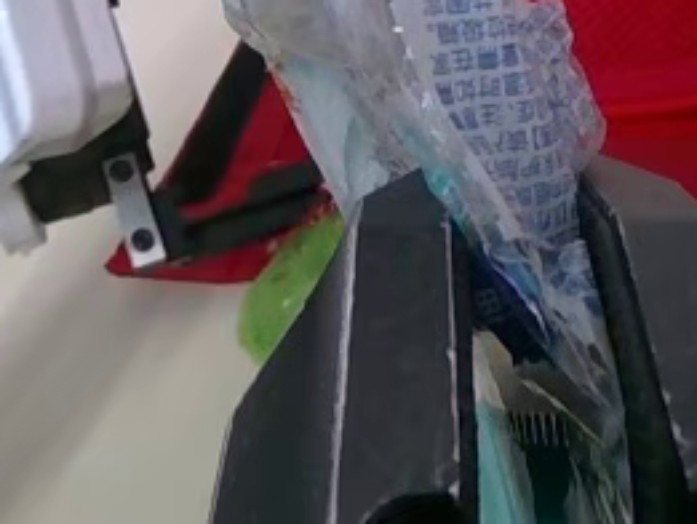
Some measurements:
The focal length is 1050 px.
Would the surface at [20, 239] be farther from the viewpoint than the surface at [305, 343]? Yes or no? Yes.
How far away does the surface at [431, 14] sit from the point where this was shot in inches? 3.0 inches.
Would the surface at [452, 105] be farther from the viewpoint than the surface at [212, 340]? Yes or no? No.
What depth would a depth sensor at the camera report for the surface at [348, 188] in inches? 4.6 inches.
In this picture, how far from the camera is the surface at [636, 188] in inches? 3.1 inches.
